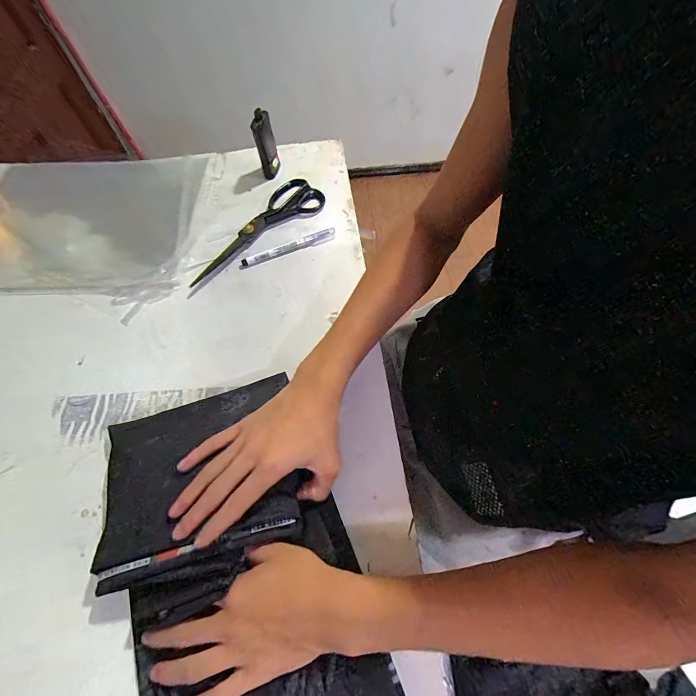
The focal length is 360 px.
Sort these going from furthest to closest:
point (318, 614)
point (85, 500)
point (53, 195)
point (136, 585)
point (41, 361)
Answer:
point (53, 195) > point (41, 361) > point (85, 500) > point (136, 585) > point (318, 614)

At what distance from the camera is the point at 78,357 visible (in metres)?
0.444

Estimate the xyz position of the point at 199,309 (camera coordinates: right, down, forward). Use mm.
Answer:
(-198, -51, 476)

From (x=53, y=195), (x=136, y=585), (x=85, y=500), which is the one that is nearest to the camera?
(x=136, y=585)

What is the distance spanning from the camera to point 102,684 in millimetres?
303

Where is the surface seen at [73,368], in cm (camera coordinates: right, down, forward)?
(-33.7, 2.5, 43.9)

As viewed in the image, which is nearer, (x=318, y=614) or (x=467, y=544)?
(x=318, y=614)

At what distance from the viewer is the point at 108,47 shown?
433 millimetres

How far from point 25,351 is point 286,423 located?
14.65 inches

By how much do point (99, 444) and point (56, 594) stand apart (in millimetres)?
138

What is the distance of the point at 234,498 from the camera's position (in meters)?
0.304

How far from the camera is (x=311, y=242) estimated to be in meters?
0.516

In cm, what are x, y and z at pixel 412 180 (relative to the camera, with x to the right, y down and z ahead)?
(33.8, -87.8, 188.1)

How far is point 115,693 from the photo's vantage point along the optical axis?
29.9 centimetres

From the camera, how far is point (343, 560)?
1.016 feet

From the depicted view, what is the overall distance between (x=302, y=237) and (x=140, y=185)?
29.8 centimetres

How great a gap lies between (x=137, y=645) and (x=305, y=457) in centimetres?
21.1

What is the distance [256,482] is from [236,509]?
2.6 centimetres

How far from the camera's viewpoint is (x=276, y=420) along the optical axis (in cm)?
32.8

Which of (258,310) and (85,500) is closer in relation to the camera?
(85,500)

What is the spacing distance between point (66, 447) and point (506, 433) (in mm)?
486

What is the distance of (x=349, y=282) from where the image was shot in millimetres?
487

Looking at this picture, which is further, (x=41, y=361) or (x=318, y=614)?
(x=41, y=361)
